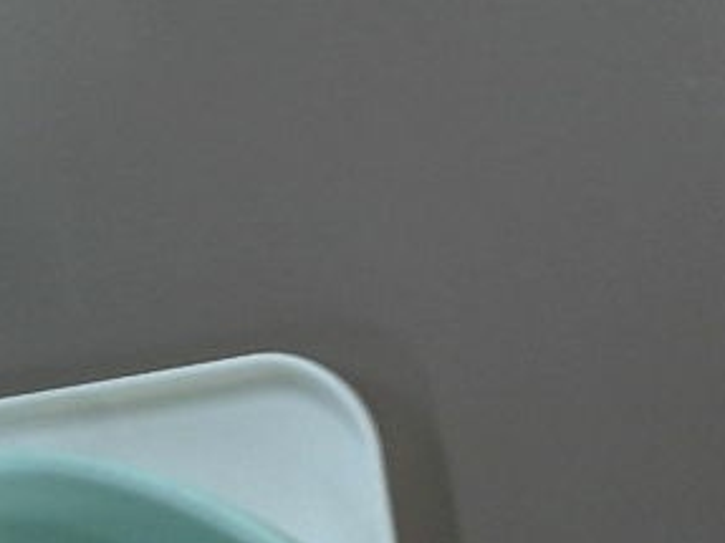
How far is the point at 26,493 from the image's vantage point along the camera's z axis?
0.212m

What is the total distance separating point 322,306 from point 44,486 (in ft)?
0.515

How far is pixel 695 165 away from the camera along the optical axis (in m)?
0.326

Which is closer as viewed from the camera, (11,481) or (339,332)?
(11,481)

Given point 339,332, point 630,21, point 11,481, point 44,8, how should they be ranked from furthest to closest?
point 44,8, point 339,332, point 630,21, point 11,481

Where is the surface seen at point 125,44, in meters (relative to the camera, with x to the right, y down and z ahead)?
(-0.077, -0.074, 0.389)

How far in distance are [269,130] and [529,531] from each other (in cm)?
14.7

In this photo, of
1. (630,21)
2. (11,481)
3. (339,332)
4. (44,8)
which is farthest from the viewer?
(44,8)

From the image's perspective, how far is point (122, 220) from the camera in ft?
1.265

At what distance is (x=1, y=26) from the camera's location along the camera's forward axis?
40.5cm

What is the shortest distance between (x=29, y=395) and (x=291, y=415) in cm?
9.2

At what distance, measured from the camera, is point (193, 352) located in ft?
1.228

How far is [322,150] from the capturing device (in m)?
0.364

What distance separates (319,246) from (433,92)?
5.8 cm

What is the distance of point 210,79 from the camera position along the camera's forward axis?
37.8cm

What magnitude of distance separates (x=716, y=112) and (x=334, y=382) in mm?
135

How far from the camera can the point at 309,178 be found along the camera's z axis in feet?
1.196

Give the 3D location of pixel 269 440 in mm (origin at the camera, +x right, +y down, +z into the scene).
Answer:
(-29, 53, 362)

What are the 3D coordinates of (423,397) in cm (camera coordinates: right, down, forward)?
(1.8, 3.8, 34.8)

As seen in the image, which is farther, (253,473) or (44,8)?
(44,8)

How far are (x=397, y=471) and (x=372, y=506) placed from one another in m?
0.013

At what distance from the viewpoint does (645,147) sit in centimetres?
33.1
